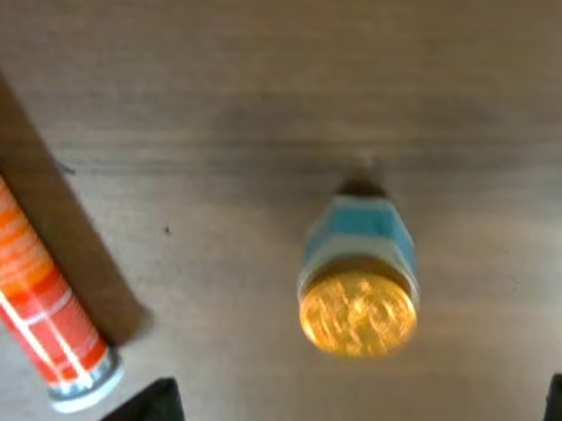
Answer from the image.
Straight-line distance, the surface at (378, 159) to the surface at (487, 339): eleven centimetres.
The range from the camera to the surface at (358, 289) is seventeen centimetres.
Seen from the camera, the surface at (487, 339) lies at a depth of twenty-four centimetres.
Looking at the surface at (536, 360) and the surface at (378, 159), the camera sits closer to the surface at (378, 159).
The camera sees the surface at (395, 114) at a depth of nineteen centimetres.
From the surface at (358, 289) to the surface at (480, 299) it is nine centimetres.
